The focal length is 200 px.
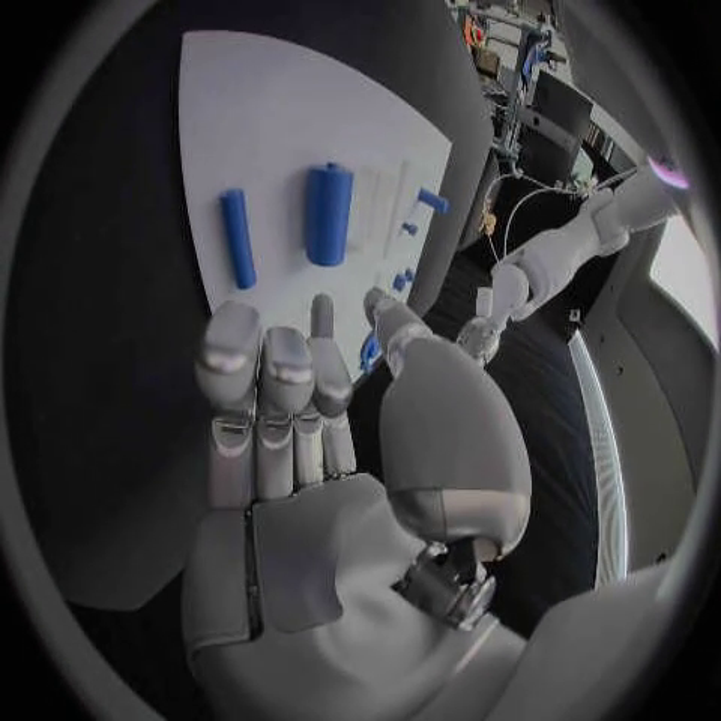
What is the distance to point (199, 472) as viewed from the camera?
0.169 meters

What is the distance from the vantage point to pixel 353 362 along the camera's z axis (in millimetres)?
372

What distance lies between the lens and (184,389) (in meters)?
0.125

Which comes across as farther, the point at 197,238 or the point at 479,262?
the point at 479,262

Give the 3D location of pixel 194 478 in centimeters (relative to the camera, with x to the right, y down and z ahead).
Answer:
(-18.0, 10.6, 16.6)

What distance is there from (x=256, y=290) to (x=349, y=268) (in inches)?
4.47

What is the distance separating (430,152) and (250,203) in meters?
0.267

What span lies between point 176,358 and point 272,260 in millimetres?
93

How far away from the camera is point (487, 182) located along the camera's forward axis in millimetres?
934

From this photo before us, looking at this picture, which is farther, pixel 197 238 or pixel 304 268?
pixel 304 268

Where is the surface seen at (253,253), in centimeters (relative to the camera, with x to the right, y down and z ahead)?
(-7.3, -6.0, 12.5)

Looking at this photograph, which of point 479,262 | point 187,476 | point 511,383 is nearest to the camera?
point 187,476

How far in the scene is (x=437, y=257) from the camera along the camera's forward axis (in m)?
0.515

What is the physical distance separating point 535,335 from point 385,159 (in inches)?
96.13

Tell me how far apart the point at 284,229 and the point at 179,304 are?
0.087m

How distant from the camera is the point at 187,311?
0.105 meters

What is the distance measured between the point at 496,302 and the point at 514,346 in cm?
154.2

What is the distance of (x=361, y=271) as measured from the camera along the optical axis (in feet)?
0.806

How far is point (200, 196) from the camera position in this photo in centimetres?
7.8

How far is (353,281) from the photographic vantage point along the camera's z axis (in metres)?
0.244

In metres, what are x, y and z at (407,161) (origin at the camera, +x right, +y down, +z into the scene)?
(0.063, -0.194, 0.199)

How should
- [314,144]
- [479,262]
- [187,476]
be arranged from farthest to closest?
[479,262]
[187,476]
[314,144]
